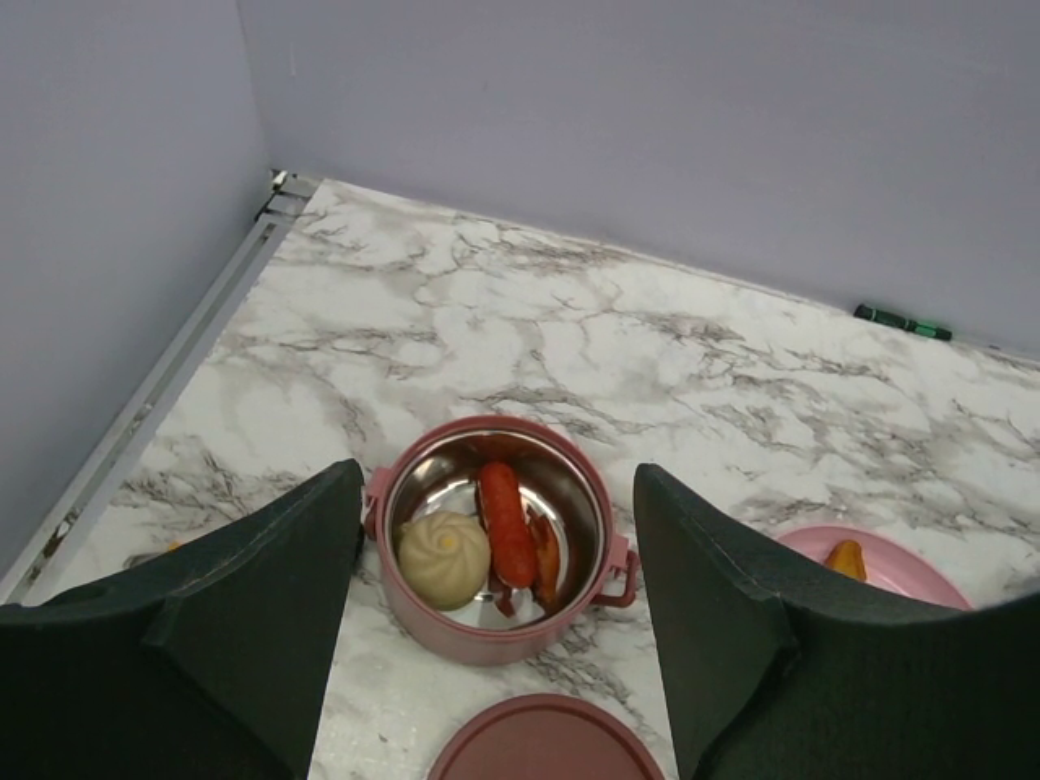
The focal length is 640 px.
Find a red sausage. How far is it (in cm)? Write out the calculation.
Position in the image: (514, 559)
Edges: (493, 464), (521, 589)
Size in the image = √((521 - 493)² + (589 - 464)²) = 128 px
Real size ≈ 8.7 cm
Depth = focal length × real size / size in the image = 640 × 8.7 / 128 = 43.5 cm
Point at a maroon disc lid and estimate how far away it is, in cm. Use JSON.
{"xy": [546, 735], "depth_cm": 37.3}
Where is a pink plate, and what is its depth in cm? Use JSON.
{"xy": [901, 572], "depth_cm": 46.5}
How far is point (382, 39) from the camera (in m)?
0.537
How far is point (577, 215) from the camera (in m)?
0.632
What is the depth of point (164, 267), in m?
0.511
